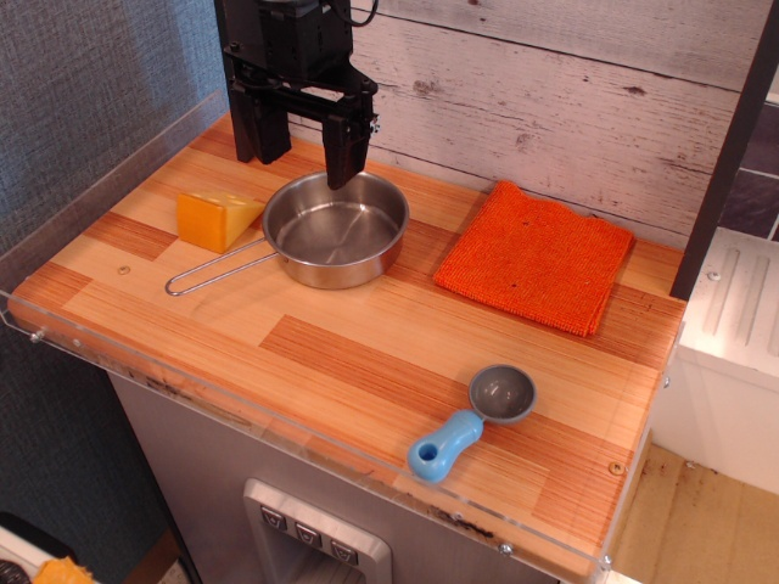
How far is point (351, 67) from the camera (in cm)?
40.8
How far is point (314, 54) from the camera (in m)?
0.395
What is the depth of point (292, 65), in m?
0.396
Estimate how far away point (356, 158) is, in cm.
43.9
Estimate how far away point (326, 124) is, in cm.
40.4
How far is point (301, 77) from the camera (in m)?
0.398
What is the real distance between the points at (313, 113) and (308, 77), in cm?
2.5
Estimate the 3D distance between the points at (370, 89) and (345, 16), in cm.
5.0
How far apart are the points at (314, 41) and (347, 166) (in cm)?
6.9
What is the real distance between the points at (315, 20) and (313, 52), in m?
0.017
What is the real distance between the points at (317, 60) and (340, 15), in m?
0.028
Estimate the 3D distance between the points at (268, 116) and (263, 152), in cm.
2.2
